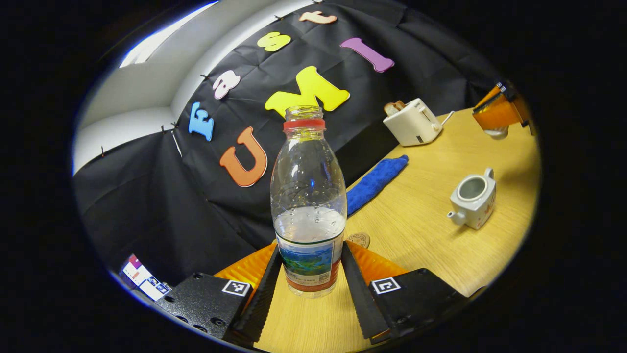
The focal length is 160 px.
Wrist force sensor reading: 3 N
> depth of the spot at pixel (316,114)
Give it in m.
From the lens, the spot at pixel (316,114) is about 0.101 metres away.
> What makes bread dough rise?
Yeast
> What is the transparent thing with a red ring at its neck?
It is a bottle with a label around its lower part.
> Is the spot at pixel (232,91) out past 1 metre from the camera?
No
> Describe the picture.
A robot gripper is at a clear bottle above a wooden table with a few household items, in front of a black cloth with colourful letters.
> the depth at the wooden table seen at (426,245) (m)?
In camera coordinates, the wooden table seen at (426,245) has a depth of 0.170 metres.
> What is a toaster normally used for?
It is used for browning slices of bread with heat.
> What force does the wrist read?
3 N
